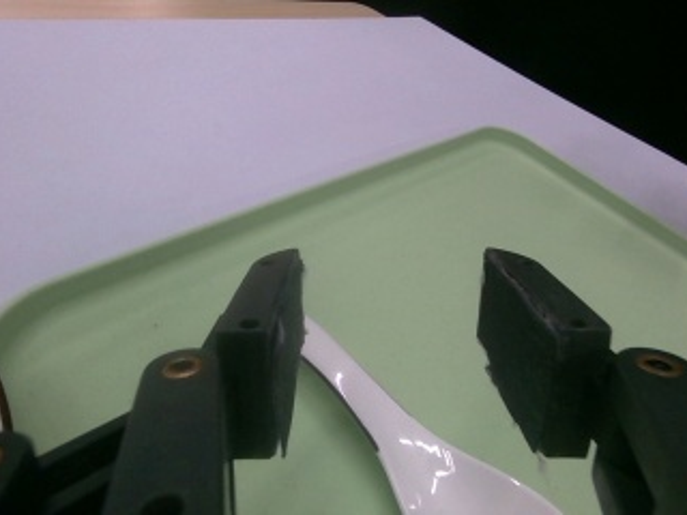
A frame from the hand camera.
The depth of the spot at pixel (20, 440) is 2.3 in.
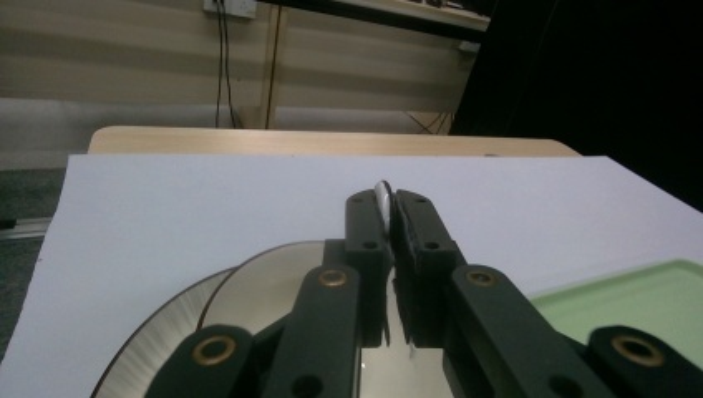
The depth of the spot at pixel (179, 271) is 9.6 in.
